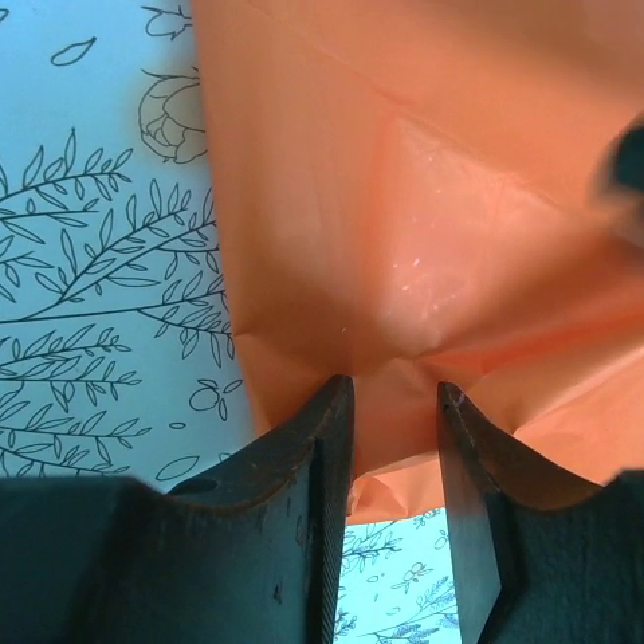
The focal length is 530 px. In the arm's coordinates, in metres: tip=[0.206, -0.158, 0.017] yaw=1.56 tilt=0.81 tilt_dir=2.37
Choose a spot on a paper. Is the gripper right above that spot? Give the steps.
Paper: pixel (501, 161)
Where the gripper would land: (389, 387)
Offset right in the picture: about 0.038 m
Offset up in the picture: about 0.061 m
Picture right, in the arm's axes = (cos(yaw), sin(yaw)) = (cos(1.56), sin(1.56)) = (0.011, 1.000)
Picture up, in the arm's axes = (-sin(yaw), cos(yaw)) = (-1.000, 0.011)
Move = offset right * picture right + offset up * picture up = 0.038 * (0.011, 1.000) + 0.061 * (-1.000, 0.011) = (-0.061, 0.039) m
New position = tip + move = (0.206, -0.158) + (-0.061, 0.039) = (0.145, -0.119) m
Distance to move = sqrt((-0.061)^2 + 0.039^2) = 0.072 m
Lined up (within 0.02 m)? 0.072 >= 0.02, so no
